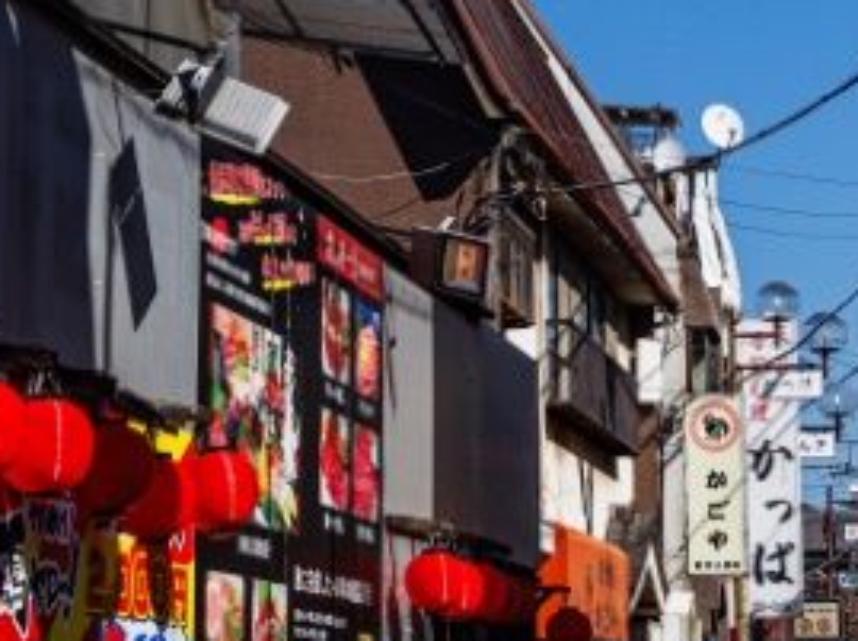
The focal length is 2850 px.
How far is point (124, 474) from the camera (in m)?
11.031
